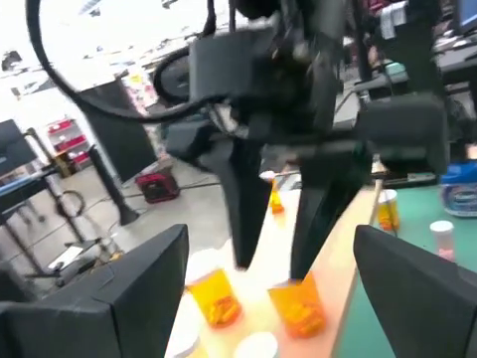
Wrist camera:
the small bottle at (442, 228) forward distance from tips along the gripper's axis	0.314 m
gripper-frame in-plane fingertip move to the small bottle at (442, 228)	right 0.276 m / down 0.165 m
